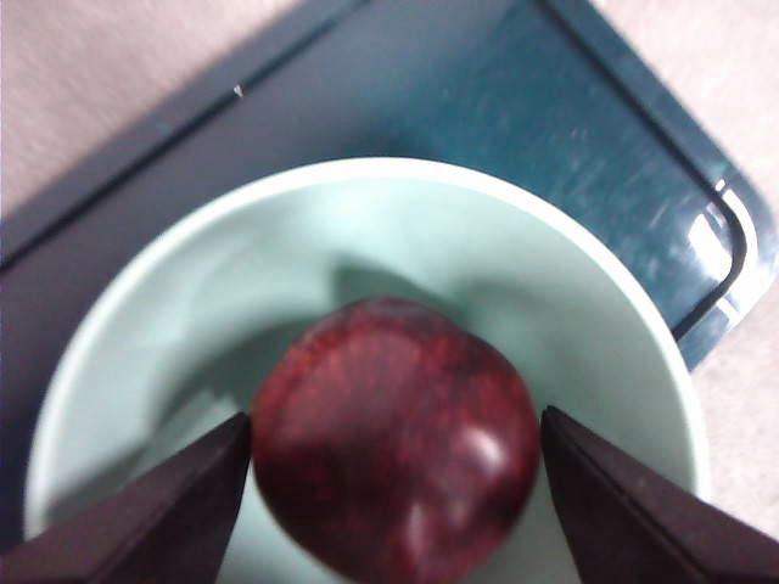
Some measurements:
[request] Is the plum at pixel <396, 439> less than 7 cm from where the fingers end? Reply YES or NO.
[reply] YES.
